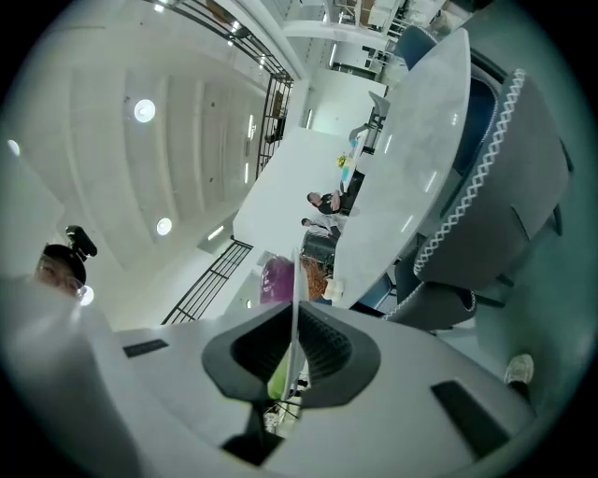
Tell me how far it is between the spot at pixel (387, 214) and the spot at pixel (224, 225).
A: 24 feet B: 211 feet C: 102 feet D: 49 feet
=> A
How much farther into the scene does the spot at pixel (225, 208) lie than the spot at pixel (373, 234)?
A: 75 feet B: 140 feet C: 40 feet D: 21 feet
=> D
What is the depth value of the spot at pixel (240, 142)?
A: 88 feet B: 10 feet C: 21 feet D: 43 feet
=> C
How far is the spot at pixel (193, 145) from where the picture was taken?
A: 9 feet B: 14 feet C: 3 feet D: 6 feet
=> B
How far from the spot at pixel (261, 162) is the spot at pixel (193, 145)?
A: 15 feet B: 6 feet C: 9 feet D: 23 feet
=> C
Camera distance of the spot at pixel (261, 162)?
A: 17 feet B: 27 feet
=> A
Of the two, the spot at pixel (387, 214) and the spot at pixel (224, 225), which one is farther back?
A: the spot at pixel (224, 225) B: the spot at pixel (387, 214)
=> A
